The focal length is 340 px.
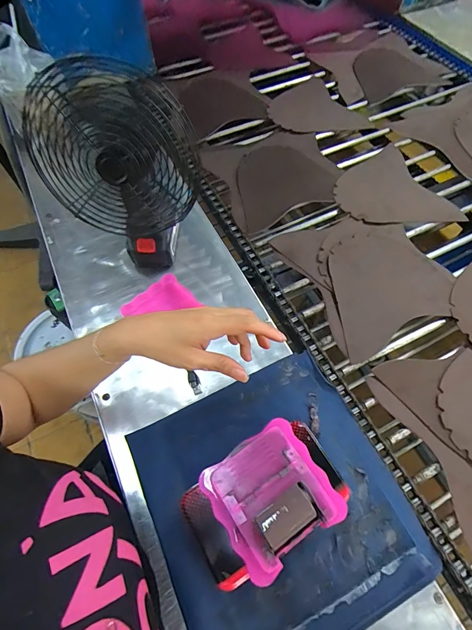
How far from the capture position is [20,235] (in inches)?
60.50

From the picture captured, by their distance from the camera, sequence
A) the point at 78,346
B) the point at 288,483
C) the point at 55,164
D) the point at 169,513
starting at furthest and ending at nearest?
the point at 55,164 → the point at 169,513 → the point at 78,346 → the point at 288,483

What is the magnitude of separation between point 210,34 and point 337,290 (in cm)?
101.3

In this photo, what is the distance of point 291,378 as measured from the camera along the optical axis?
49.7 centimetres

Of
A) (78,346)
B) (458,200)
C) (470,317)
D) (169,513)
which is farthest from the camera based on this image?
(458,200)

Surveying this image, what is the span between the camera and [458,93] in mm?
874

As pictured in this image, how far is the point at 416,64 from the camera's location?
0.93m

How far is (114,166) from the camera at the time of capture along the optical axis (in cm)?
42.9

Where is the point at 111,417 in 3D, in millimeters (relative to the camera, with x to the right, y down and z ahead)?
(-183, 151, 495)

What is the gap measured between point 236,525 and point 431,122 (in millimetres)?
966

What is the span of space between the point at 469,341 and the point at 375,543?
13.58 inches

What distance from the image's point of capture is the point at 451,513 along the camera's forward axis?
1.440 feet

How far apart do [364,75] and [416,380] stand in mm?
853

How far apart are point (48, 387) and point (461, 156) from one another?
36.88 inches

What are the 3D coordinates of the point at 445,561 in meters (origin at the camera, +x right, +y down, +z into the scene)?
(0.259, 0.304, 0.416)

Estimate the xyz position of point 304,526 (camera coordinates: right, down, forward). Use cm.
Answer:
(6.4, 19.6, 31.3)

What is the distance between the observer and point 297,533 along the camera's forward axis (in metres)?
0.31

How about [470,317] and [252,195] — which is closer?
[470,317]

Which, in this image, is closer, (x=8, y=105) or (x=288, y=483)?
(x=288, y=483)

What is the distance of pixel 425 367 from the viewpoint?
1.724 ft

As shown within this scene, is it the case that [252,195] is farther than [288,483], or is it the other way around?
[252,195]

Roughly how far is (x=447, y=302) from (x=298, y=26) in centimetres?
93.1

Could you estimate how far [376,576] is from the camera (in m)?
0.39
